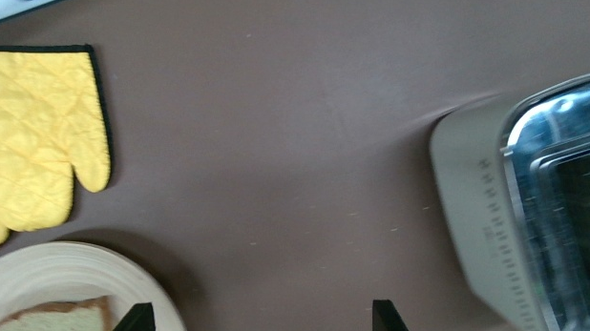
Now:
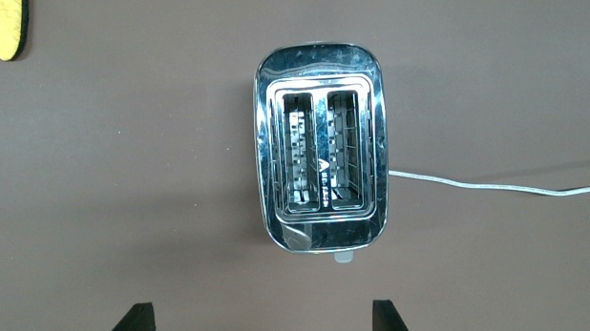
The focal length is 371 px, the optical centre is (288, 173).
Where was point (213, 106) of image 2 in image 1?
[365, 181]
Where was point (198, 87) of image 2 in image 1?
[340, 162]
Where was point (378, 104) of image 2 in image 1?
out of view
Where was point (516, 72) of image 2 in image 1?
out of view
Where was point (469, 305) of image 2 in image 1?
out of view
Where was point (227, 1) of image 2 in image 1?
[353, 46]
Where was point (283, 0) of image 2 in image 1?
[423, 27]
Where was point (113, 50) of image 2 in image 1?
[223, 144]
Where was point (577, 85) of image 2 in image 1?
out of view
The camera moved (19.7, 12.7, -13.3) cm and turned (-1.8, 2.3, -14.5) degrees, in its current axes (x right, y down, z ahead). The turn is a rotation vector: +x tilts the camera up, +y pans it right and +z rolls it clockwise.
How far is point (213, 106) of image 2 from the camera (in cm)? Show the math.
In image 1: (365, 181)
Lens distortion: small
Without the rotation = (365, 181) rotated by (1.8, -2.3, 14.5) degrees = (347, 186)
Shift in x = 347 − 213 = 134 px
Pixels from centre = 347 − 288 = 59 px
Depth = (focal length × move right − pixels from centre × move ahead) ÷ shift = (371 × 19.7 − 59 × (-13.3)) ÷ 134 = (7308.7 − (-784.7)) ÷ 134 = 8093.4 ÷ 134 = 60.4 cm
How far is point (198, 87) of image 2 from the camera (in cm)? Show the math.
In image 1: (340, 162)
Lens distortion: small
Without the rotation = (340, 162) rotated by (1.8, -2.3, 14.5) degrees = (328, 162)
Shift in x = 328 − 198 = 130 px
Pixels from centre = 328 − 288 = 40 px
Depth = (focal length × move right − pixels from centre × move ahead) ÷ shift = (371 × 19.7 − 40 × (-13.3)) ÷ 130 = (7308.7 − (-532)) ÷ 130 = 7840.7 ÷ 130 = 60.3 cm
